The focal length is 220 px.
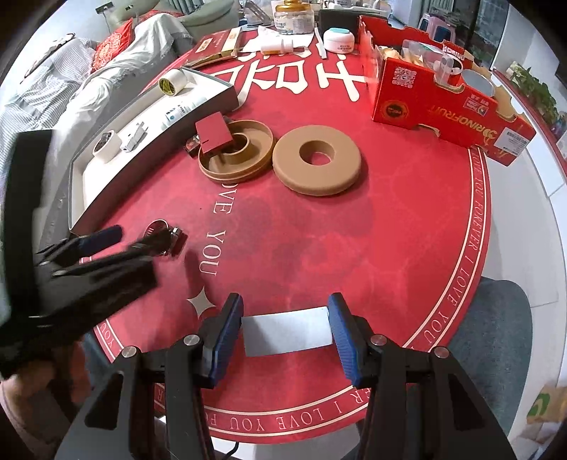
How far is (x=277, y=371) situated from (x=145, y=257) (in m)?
0.123

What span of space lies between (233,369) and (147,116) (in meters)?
0.402

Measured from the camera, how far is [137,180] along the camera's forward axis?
0.724ft

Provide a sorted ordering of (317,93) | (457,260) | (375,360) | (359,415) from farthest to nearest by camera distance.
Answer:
(317,93) > (457,260) > (359,415) > (375,360)

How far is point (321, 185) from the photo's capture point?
0.581 ft

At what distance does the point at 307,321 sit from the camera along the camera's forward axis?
108mm

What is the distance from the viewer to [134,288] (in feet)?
0.316

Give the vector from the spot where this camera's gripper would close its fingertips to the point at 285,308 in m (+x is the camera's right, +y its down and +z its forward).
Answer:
(-0.002, 0.014, 0.032)

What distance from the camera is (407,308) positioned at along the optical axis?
15.0cm

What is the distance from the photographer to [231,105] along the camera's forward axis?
0.797 feet

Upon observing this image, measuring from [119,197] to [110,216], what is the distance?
1.15 inches

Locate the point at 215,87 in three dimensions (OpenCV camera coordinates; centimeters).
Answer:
(-10.6, -23.3, 25.7)

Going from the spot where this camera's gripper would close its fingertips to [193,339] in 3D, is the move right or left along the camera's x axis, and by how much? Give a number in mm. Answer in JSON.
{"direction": "left", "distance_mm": 36}

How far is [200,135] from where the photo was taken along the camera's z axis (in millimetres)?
201

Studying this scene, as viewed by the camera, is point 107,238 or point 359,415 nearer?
point 359,415

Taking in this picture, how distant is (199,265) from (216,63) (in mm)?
436

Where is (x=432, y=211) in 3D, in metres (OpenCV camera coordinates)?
(0.142, -0.030, 0.176)

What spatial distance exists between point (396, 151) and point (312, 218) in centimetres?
12.6

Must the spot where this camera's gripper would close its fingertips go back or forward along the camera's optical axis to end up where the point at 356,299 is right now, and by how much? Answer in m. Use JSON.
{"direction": "forward", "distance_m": 0.029}

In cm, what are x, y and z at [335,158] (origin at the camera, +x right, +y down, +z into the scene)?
(4.5, -7.6, 18.5)

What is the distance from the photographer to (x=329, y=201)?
0.188 meters

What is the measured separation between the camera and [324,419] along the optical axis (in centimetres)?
12.7

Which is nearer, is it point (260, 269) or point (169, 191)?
point (260, 269)

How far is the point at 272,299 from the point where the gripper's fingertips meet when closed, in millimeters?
38

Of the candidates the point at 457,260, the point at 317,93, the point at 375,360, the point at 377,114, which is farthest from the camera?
the point at 317,93

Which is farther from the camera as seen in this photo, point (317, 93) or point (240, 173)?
point (317, 93)

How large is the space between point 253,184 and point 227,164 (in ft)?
0.126
